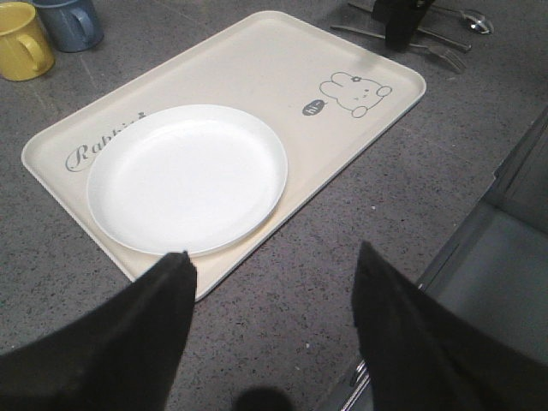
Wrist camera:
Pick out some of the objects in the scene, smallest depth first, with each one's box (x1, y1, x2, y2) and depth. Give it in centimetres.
white plate: [87, 104, 288, 255], 40.2 cm
beige rectangular tray: [21, 11, 426, 299], 47.7 cm
yellow mug: [0, 2, 55, 80], 49.7 cm
silver fork: [331, 25, 466, 74], 51.5 cm
blue mug: [32, 0, 104, 52], 52.8 cm
silver spoon: [431, 4, 494, 34], 55.9 cm

